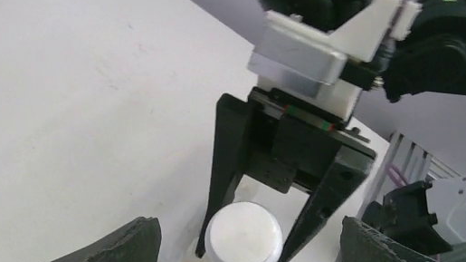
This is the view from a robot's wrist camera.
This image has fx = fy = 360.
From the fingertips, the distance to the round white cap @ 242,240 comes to 2.3in.
